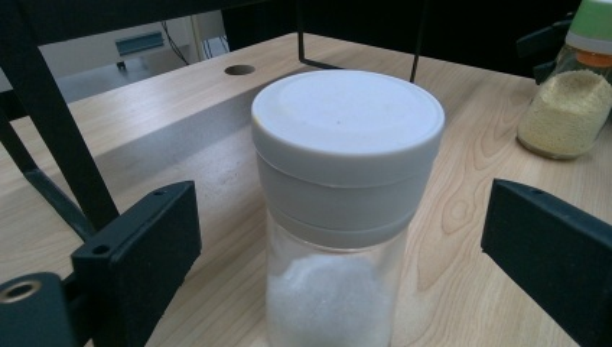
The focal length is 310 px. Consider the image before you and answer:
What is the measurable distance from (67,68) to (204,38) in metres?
0.607

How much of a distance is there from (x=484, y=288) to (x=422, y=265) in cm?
3.4

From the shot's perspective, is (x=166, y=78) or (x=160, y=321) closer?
(x=160, y=321)

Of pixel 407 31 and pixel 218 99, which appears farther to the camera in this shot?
pixel 407 31

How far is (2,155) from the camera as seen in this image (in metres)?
0.281

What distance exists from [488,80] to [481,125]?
0.502 ft

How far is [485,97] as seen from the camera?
38.3 centimetres

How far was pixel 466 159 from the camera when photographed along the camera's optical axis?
27.4 centimetres

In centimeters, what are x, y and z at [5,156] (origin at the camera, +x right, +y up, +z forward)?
(-27.0, 1.5, 27.9)

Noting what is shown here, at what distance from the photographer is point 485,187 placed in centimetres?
24.3

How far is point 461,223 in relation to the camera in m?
0.212

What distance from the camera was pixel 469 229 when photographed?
207mm

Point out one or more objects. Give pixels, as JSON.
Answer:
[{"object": "white-lidded jar", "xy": [347, 210]}]

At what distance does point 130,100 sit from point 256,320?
327 mm

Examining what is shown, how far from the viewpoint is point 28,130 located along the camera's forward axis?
315 millimetres

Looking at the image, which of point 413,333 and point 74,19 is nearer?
point 74,19

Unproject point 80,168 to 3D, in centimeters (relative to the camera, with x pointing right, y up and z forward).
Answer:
(-8.6, 0.2, 11.8)

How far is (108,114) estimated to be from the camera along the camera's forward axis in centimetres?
34.4
